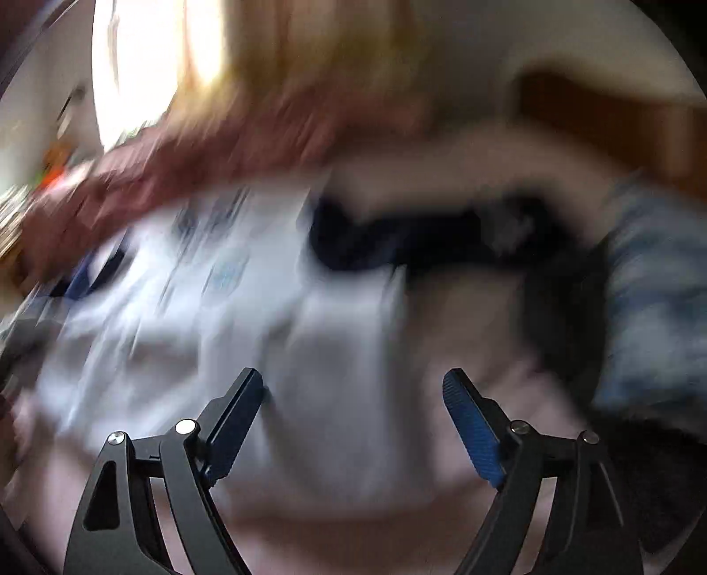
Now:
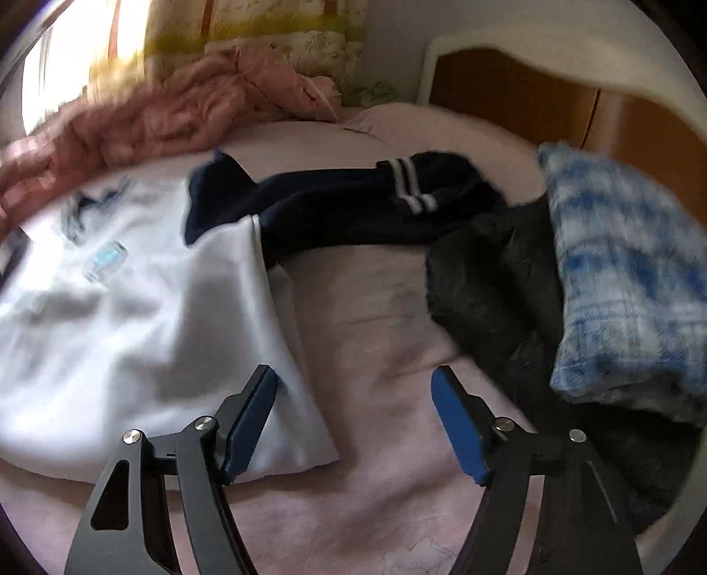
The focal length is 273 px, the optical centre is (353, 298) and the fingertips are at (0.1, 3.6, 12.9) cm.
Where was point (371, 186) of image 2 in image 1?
[464, 222]
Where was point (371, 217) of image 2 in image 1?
[465, 251]
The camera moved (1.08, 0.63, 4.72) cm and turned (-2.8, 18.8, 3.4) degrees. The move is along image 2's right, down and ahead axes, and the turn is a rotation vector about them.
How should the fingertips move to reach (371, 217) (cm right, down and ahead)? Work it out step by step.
In image 1: (465, 251)
Lens distortion: too large to triangulate
Estimated depth ≈ 27.1 cm
Right of the camera ≈ 1.8 cm
Down from the camera ≈ -8.3 cm
Offset = (right, down, depth) − fingertips = (1.8, -8.3, 27.1) − (0.1, 3.6, 12.9) = (1.7, -11.9, 14.2) cm
Would closing now pinch that exact spot? no
